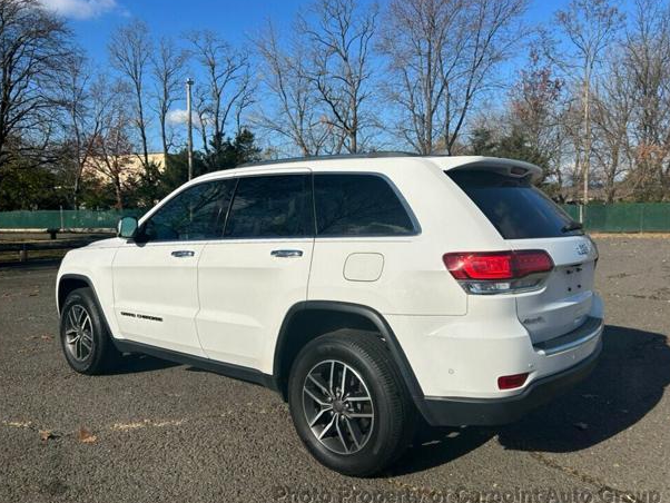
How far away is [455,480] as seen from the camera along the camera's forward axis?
3.32 metres

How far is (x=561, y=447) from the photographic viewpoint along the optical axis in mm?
3752

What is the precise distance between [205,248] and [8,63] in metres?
25.8

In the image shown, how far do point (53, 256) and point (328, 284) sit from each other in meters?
19.9

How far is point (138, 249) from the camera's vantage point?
4715 mm

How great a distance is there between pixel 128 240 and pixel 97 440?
1.64 metres

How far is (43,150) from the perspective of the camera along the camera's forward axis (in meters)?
25.1

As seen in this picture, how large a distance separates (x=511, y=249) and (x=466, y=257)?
10.0 inches

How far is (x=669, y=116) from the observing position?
43.2m

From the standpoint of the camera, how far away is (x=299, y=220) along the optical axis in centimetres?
370

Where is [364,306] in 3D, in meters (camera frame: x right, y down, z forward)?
(0.17, 0.31, 3.20)

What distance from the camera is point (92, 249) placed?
523 centimetres

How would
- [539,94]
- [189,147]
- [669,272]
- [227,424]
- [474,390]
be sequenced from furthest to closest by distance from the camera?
[539,94] → [189,147] → [669,272] → [227,424] → [474,390]

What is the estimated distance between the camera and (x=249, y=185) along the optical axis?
4.13 m

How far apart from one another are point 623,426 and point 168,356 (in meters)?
3.45

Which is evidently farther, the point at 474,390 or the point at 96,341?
the point at 96,341

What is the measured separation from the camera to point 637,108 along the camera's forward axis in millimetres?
44155

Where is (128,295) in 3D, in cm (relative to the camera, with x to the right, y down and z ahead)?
(-172, 37, 477)

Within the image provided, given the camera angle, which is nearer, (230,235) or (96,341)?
(230,235)

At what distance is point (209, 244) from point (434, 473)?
217cm

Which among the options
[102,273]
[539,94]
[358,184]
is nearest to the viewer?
[358,184]

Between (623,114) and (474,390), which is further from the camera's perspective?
(623,114)

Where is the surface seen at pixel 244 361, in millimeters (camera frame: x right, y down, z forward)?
(-612, 740, 3850)
